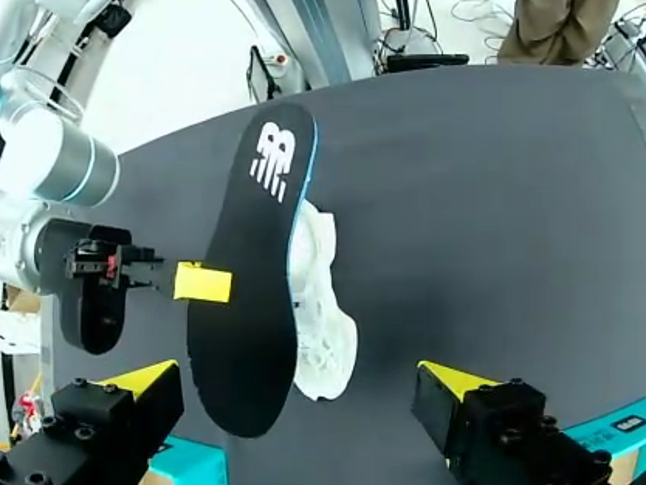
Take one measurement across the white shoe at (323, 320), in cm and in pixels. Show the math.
Real size ≈ 26.3 cm
Edge pixels: (318, 210), (327, 399)
Size in the image = sqrt((327 - 318)^2 + (399 - 210)^2) = 189 px
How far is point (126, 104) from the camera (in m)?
2.086
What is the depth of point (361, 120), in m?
0.544
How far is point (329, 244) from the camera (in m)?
0.496
